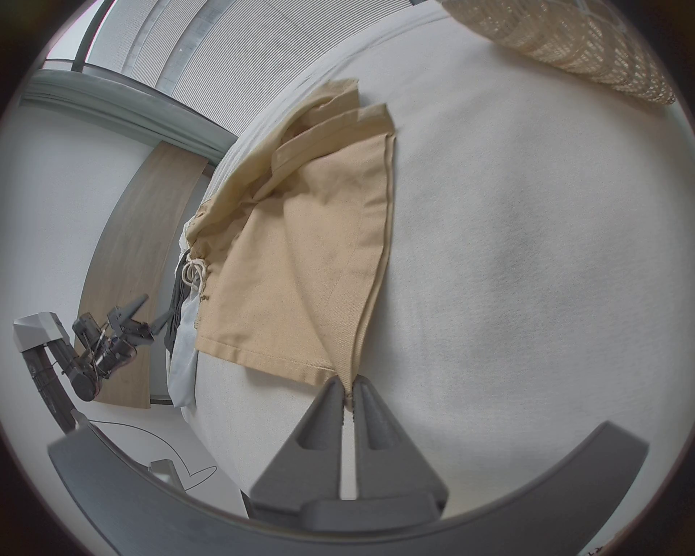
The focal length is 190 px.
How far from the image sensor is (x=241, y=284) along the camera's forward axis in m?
0.16

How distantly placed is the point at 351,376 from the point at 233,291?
5.36 inches

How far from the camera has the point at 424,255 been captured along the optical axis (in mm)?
97

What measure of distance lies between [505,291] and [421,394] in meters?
0.06

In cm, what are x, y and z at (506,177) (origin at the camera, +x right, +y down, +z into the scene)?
(8.4, -5.3, 7.2)

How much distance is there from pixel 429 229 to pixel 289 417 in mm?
173

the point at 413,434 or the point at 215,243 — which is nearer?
the point at 413,434

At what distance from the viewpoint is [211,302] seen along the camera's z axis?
0.16m

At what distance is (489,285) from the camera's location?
7.3 cm

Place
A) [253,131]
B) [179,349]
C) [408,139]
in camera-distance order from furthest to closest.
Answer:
1. [253,131]
2. [179,349]
3. [408,139]

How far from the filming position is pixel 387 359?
9.6cm

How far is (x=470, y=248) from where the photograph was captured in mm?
82

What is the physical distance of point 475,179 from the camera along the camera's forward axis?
8.3 centimetres

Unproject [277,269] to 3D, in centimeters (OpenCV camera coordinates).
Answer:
(-6.0, -0.8, 15.6)

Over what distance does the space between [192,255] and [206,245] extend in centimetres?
5.9

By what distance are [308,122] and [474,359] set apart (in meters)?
0.23

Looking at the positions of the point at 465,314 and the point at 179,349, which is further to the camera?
the point at 179,349

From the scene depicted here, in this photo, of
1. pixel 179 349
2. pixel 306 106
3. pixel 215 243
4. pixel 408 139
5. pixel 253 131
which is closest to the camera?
pixel 408 139

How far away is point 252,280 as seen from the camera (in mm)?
161

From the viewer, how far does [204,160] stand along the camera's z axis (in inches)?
38.50

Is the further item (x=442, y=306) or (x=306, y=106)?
(x=306, y=106)

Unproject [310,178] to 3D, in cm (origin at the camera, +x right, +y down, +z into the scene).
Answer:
(-3.3, -8.9, 15.4)
